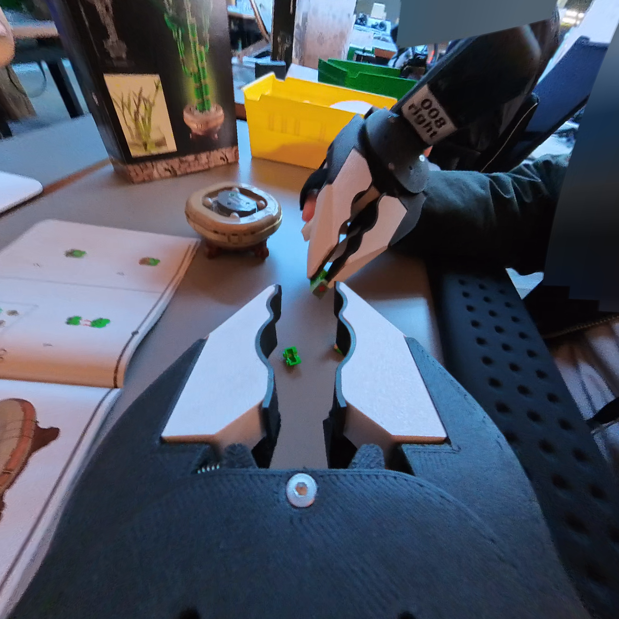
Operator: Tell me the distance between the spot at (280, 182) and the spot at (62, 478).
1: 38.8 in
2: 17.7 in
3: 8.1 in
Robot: 2
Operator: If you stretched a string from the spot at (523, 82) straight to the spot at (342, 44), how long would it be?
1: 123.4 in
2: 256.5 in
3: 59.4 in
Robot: 3
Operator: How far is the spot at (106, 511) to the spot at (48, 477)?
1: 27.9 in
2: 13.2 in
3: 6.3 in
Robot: 3
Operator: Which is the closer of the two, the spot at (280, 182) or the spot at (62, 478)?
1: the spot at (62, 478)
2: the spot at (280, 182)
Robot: 1
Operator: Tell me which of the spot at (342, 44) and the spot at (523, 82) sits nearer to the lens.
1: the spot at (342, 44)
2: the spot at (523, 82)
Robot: 2
